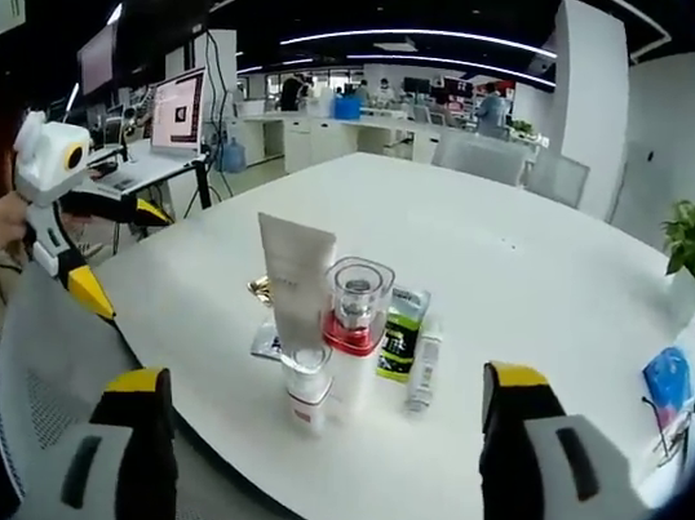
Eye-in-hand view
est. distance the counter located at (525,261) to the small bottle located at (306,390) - 51 cm
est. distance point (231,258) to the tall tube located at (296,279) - 32 cm
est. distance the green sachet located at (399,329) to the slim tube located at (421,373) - 9 cm
